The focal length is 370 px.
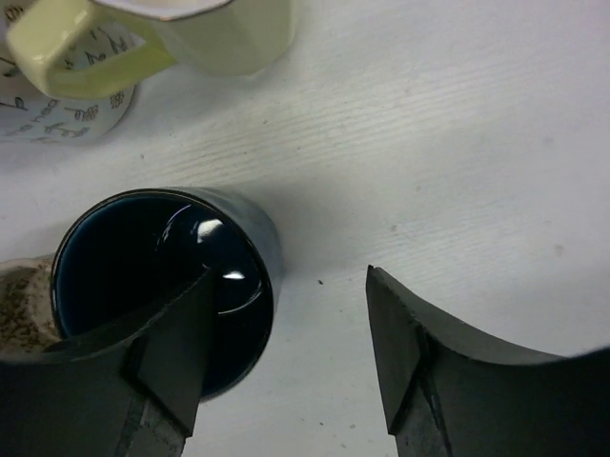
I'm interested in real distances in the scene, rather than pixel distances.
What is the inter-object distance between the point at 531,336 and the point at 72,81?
278 mm

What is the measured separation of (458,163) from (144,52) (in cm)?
17.4

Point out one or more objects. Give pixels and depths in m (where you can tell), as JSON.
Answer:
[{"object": "white patterned mug", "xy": [57, 114], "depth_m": 0.164}, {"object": "cream mug", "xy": [192, 39], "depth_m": 0.124}, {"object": "navy cup", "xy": [163, 287]}]

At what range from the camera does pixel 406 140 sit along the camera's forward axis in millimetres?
216

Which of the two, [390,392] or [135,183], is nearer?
[390,392]

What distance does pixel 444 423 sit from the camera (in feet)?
0.237

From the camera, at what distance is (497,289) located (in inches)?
8.98

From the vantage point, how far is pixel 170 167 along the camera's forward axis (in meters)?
0.221

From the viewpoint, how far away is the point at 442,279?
228 millimetres

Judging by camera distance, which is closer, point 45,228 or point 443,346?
point 443,346

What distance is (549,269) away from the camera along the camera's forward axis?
0.226 meters

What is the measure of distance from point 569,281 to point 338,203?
150 millimetres

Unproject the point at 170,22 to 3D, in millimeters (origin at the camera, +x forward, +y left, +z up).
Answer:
(107, 41, 61)

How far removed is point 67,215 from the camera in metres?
0.227

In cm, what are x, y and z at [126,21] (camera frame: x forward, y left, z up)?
(12.1, 6.1, 6.9)

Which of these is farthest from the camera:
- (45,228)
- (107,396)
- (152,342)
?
(45,228)

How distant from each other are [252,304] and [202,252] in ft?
0.140

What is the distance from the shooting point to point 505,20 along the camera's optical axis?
0.204 m
